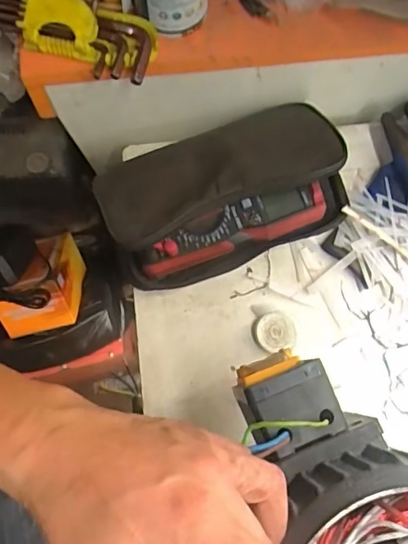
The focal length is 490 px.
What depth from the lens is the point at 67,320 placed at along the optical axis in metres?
0.72

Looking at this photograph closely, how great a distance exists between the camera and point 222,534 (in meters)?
0.20

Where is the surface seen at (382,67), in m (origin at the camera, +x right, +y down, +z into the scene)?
(0.174, -0.199, 0.464)

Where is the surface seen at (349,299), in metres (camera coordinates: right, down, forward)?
(0.145, 0.027, 0.484)

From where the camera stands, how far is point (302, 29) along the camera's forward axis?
0.43 metres

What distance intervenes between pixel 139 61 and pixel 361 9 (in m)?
0.19

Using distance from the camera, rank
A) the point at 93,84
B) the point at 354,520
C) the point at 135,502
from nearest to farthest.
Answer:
1. the point at 135,502
2. the point at 354,520
3. the point at 93,84

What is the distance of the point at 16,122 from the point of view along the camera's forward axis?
0.54m

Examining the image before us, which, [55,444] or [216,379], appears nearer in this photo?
[55,444]

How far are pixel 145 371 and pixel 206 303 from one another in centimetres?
8.8

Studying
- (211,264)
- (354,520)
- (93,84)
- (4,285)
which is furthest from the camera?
(4,285)

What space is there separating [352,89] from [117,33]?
0.820 feet

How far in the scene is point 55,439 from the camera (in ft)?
0.75

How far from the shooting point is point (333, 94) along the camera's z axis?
0.51 m

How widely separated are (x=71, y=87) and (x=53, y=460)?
0.34 m

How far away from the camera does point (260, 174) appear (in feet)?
1.42

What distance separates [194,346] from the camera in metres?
0.48

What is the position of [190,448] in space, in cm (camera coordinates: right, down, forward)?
(-0.6, 8.4, 23.6)

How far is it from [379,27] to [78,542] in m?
0.43

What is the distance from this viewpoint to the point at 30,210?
61.5 cm

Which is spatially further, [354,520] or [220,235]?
[220,235]

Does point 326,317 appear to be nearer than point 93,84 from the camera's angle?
No

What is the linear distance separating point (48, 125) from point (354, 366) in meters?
0.41
